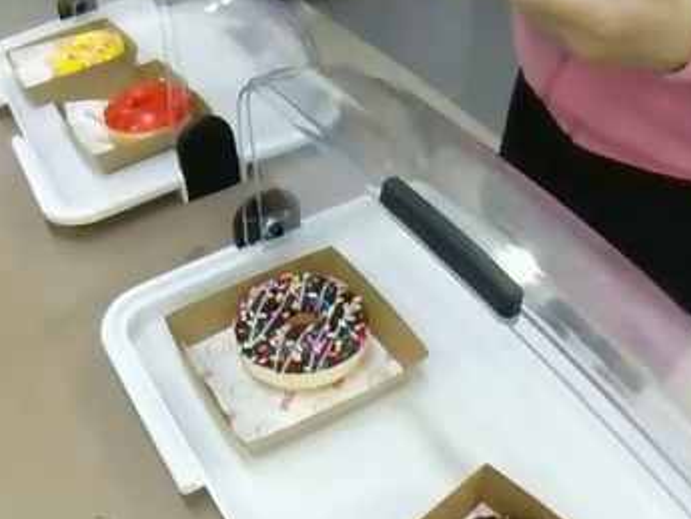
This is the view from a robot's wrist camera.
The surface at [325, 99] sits 43.3 cm from the camera.
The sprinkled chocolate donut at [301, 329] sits 48.5 cm from the camera.
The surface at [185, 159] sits 62.7 cm from the camera.
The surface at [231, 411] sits 47.9 cm from the camera.
